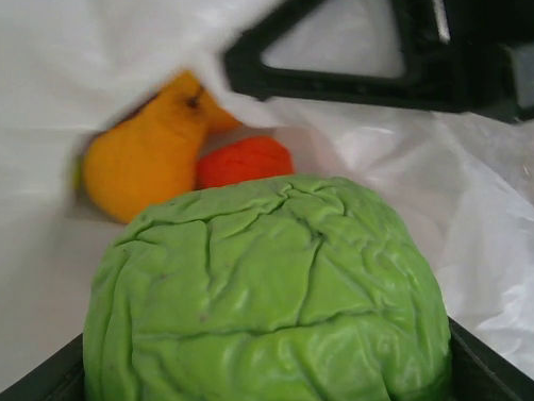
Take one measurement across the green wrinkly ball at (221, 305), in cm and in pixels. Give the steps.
Physical size ≈ 6.4 cm
Edges: (89, 305), (444, 305)
Apparent size = 444 − 89 = 355 px
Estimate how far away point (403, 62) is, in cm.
13.7
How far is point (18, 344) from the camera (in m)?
0.227
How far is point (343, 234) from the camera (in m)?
0.075
